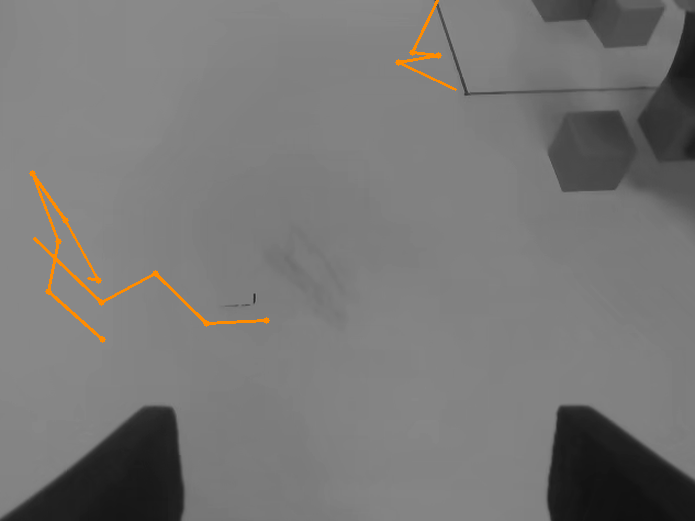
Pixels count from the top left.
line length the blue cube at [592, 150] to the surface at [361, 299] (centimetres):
18.0
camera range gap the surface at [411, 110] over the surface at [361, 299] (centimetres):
9.6
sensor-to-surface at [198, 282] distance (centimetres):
39.7
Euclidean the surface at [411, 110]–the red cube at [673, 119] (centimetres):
17.4
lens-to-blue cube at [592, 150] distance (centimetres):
43.3
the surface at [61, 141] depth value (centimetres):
45.5
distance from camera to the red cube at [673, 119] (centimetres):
40.2
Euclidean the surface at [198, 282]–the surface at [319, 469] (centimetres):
13.3
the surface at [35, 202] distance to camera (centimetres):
42.4
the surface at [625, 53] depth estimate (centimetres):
54.4
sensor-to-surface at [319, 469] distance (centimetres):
33.8
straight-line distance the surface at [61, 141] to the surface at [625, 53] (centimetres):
43.5
